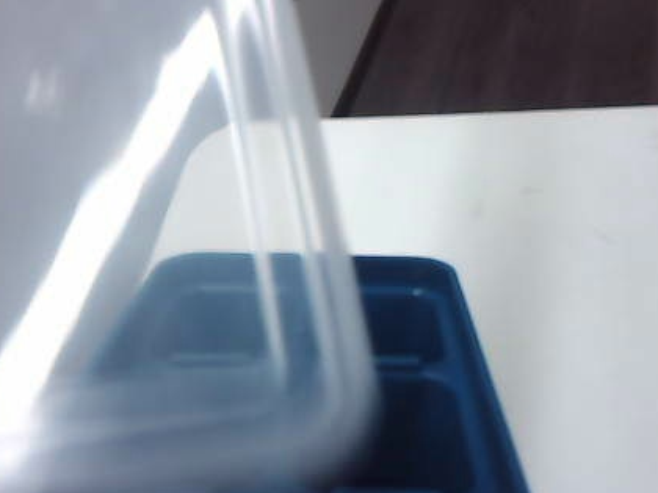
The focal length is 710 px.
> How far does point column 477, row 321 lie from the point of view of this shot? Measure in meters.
0.440
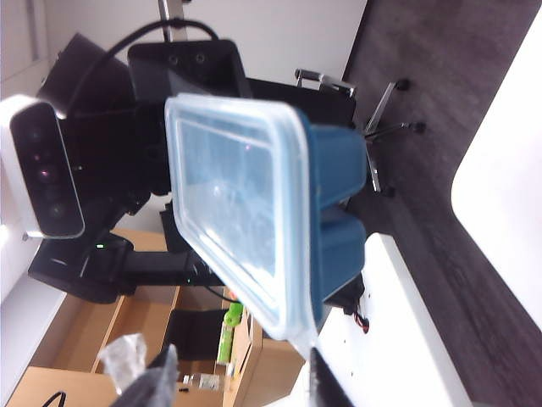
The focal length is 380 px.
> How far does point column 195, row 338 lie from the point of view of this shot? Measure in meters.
2.715
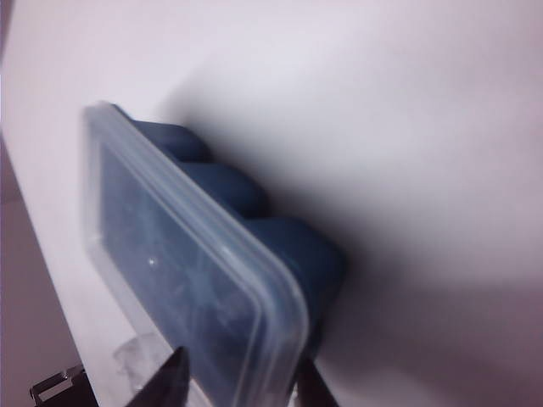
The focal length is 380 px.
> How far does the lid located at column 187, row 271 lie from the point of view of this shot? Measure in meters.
0.105
